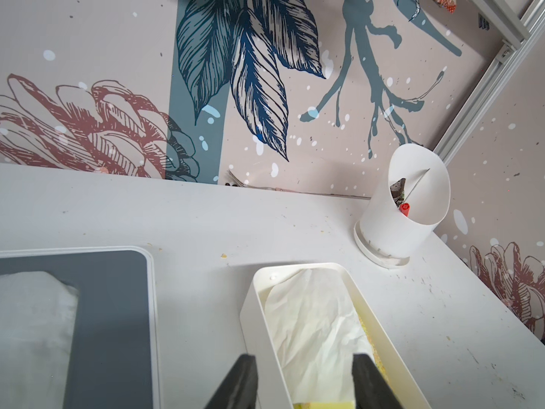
In the gripper frame, what is the left/right and up/down move toward the white tissue box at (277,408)? Reply in plain English.
Correction is 1 in to the left and 5 in down.
What is the depth gap between the gripper fingertips and the white tissue box, along the approach direction only? Reply in plain English.
2 in from the fingertips.
